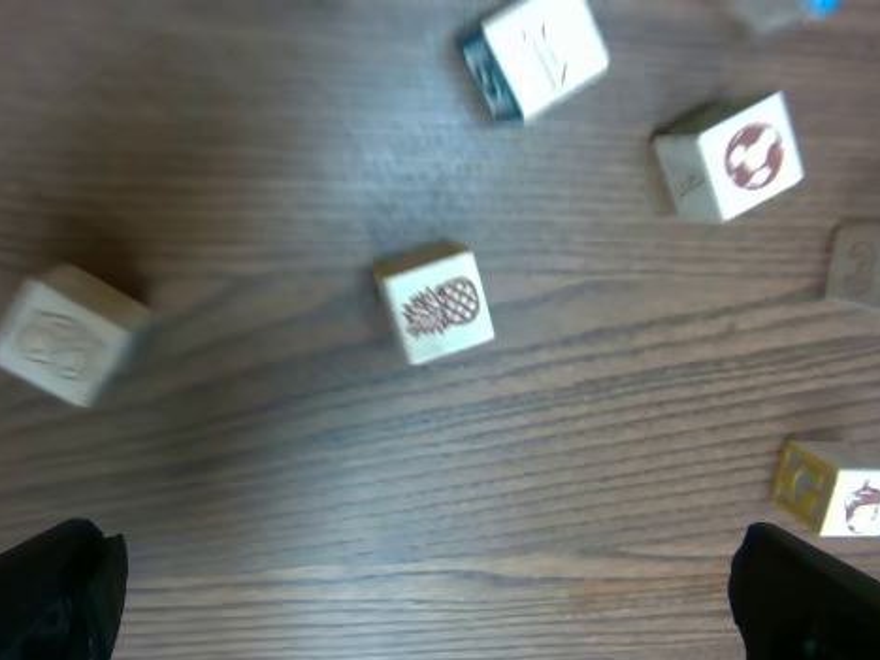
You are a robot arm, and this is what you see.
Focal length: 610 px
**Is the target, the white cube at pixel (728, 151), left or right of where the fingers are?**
right

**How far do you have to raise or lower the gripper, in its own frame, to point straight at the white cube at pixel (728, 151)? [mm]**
up: 41 mm

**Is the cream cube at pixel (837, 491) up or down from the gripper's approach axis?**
down

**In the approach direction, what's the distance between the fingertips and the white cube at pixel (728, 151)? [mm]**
132 mm

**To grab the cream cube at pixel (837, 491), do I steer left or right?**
right

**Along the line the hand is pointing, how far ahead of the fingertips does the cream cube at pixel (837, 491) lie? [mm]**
121 mm

